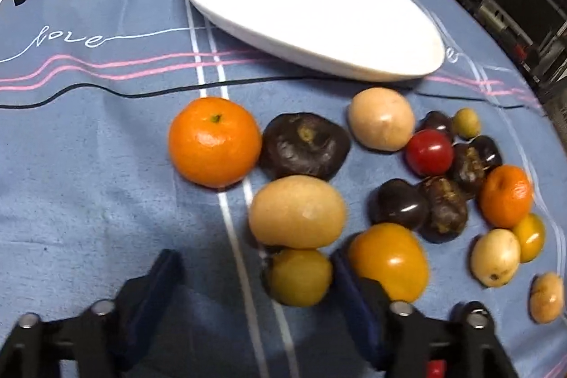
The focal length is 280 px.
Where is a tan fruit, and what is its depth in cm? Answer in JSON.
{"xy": [297, 210], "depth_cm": 10.9}
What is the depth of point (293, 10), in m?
0.220
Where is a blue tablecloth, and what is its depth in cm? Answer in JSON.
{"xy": [70, 188], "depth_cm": 12.5}
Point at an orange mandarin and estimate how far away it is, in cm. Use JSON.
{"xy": [213, 140], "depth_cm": 11.8}
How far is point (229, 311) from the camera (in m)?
0.112
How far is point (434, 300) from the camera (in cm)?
12.4
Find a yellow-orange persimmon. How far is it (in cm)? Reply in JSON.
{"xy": [390, 260], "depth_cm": 10.4}
